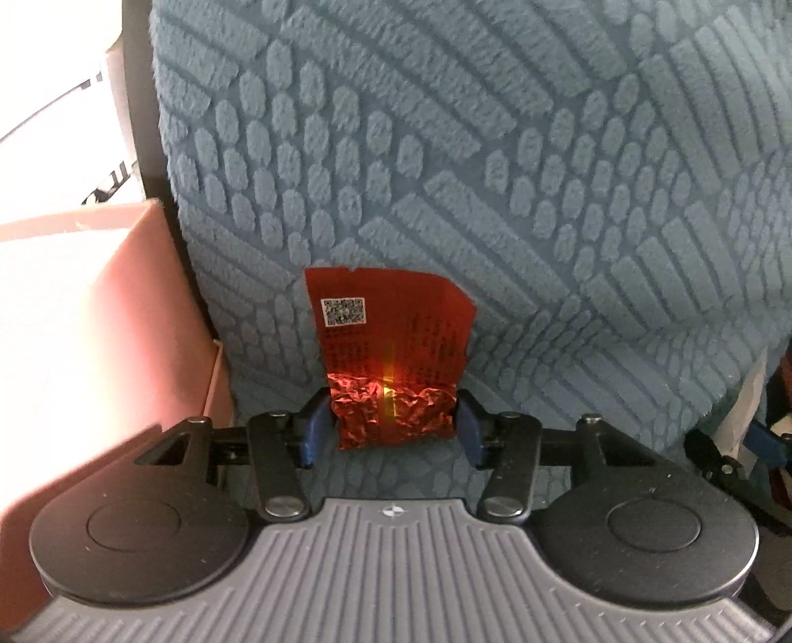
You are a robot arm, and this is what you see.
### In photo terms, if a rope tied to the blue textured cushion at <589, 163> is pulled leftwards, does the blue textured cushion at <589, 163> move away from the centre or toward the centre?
toward the centre

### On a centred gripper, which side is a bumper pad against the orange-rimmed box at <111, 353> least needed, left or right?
right

